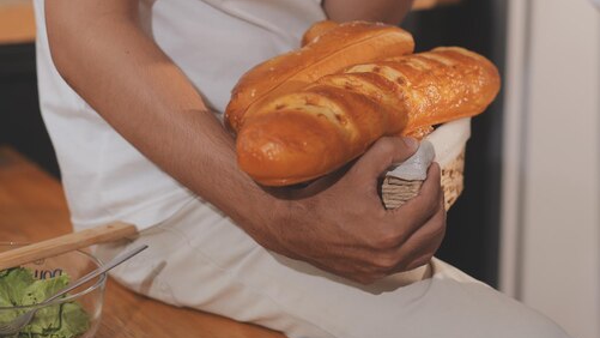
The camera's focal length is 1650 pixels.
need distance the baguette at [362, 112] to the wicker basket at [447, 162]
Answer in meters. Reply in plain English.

It comes to 0.12 m.

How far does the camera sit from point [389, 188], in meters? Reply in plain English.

Point [389, 188] sits about 1.32 m away.

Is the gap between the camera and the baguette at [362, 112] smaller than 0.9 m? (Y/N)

N

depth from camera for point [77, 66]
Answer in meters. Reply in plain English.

Depth: 1.41 m.

